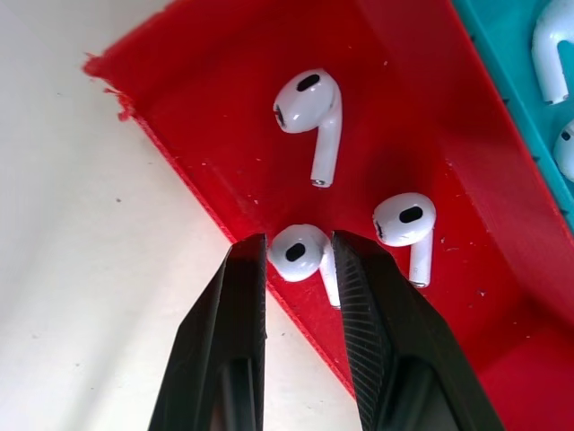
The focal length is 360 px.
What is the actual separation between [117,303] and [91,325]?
1.3cm

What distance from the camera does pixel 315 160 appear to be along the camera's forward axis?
0.351 feet

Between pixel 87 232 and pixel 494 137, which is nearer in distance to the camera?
pixel 494 137

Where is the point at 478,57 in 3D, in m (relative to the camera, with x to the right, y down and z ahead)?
(0.044, -0.035, 0.079)

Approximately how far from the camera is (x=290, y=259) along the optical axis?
0.106m

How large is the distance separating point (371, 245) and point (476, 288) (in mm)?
64

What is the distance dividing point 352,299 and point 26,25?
0.390 feet

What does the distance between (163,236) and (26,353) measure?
6.3 cm

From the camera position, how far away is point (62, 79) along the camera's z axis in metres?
0.105

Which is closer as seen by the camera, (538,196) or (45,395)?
(538,196)

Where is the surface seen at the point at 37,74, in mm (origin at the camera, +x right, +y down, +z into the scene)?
(-73, -42, 104)

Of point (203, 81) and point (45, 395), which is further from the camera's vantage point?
point (45, 395)

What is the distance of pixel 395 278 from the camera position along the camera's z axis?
72 mm

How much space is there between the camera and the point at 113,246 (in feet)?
0.384

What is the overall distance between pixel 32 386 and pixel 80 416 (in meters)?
0.020

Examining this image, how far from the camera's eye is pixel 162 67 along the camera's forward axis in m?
0.095

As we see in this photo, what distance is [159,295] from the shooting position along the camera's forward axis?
0.122 metres

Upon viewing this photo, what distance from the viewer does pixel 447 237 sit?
0.396 feet

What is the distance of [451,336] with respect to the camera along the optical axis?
6.1 centimetres

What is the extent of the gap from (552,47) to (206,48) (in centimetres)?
10.6

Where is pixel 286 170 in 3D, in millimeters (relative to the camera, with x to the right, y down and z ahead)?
(1, -14, 110)
